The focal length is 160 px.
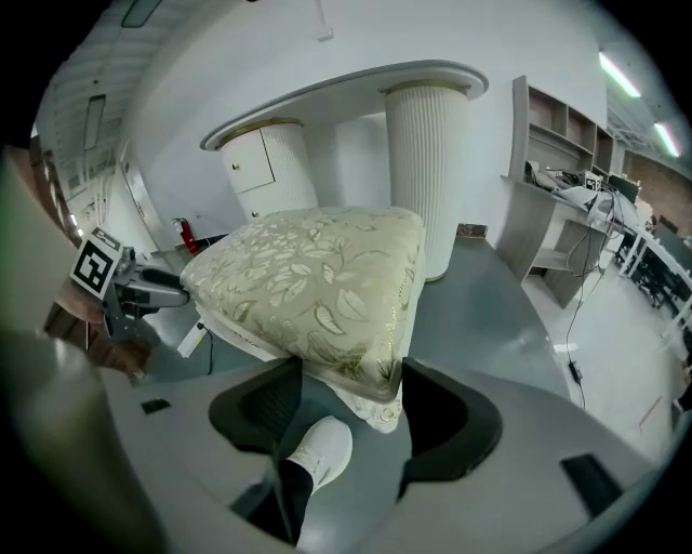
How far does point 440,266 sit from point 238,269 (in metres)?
0.711

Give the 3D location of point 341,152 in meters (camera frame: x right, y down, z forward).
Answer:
(-0.031, -0.735, 0.840)

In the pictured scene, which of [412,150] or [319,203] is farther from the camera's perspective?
[319,203]

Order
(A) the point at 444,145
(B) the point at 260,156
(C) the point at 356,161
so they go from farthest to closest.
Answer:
1. (C) the point at 356,161
2. (B) the point at 260,156
3. (A) the point at 444,145

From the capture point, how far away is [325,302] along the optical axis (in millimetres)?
98

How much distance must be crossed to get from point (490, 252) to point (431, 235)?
0.579 metres

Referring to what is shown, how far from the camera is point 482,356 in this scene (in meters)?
0.392

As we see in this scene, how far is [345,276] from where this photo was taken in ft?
0.350

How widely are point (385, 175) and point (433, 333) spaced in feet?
2.885

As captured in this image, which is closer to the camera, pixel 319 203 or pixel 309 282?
pixel 309 282

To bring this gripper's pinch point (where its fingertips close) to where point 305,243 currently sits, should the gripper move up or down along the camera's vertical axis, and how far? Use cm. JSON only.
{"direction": "up", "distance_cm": 7.9}

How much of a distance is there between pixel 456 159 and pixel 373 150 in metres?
0.583

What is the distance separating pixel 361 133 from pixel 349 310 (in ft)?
3.451

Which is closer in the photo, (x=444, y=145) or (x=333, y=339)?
(x=333, y=339)

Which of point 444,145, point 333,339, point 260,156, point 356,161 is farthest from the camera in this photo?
point 356,161

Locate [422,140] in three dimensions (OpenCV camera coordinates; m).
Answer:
(0.221, -0.394, 0.371)

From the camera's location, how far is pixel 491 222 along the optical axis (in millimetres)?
840

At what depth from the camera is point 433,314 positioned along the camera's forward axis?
1.792ft

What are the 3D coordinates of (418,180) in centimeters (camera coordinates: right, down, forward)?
(23.1, -30.3, 45.3)

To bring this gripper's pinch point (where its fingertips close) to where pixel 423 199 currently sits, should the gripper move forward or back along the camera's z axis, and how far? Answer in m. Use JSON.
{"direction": "forward", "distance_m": 0.378}

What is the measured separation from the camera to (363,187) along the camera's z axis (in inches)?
37.55

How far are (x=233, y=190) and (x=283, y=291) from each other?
5.153ft

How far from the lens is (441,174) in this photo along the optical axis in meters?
0.413

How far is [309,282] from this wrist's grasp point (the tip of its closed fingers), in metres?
0.051

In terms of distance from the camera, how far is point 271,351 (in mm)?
102

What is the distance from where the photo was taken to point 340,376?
8.5 centimetres

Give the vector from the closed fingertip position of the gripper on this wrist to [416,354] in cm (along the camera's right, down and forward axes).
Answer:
(22.2, 18.8, 34.2)
